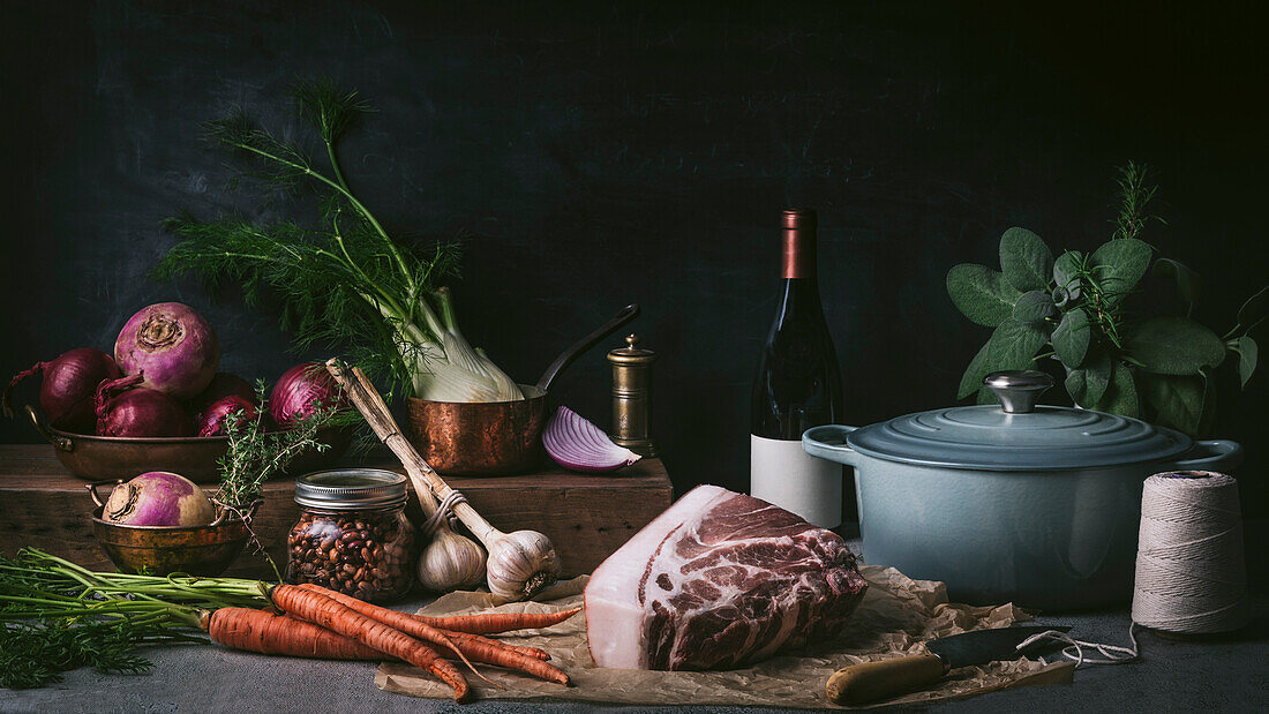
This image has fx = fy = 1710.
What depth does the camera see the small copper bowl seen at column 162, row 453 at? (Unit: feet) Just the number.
4.4

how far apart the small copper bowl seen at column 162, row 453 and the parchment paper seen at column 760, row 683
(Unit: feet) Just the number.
1.7

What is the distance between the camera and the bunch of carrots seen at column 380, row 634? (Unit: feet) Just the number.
3.8

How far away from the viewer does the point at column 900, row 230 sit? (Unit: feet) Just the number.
5.2

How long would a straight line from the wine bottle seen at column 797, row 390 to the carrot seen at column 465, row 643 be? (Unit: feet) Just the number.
1.5

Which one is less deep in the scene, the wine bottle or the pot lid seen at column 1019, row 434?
pot lid

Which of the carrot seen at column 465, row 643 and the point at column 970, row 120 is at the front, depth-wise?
carrot seen at column 465, row 643

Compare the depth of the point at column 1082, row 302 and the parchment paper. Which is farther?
point at column 1082, row 302

